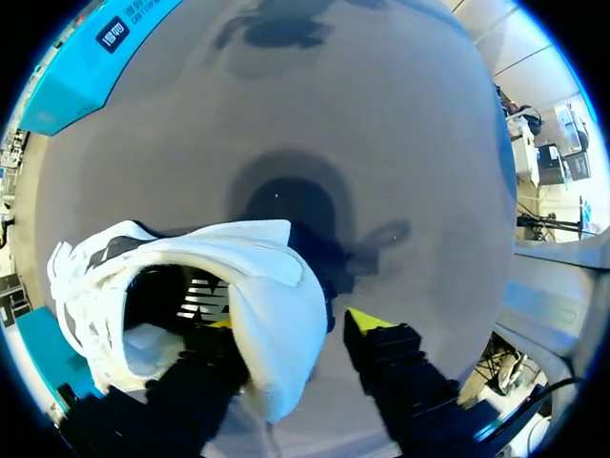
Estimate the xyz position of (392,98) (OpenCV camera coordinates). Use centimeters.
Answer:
(9.1, -13.8, 15.8)

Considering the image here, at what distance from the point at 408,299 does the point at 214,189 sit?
0.664 feet

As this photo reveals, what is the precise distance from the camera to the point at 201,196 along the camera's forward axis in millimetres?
152

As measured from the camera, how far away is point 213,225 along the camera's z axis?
153 mm

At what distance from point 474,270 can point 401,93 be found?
220mm

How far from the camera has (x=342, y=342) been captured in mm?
167

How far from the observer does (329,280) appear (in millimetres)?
163

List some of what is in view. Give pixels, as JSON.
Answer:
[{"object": "white heel wall", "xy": [271, 323]}]

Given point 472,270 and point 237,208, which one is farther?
point 472,270

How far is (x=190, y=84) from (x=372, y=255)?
250mm

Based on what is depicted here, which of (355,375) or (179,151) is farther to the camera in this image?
(355,375)

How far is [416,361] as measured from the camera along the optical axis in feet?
0.205

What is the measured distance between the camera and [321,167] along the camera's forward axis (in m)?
0.157

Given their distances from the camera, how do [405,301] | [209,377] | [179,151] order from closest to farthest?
[209,377] < [179,151] < [405,301]

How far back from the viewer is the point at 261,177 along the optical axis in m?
0.155

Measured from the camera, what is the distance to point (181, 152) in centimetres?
14.8

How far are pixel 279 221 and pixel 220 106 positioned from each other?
12.4 centimetres

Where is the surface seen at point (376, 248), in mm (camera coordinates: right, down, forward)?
(62, 13, 164)
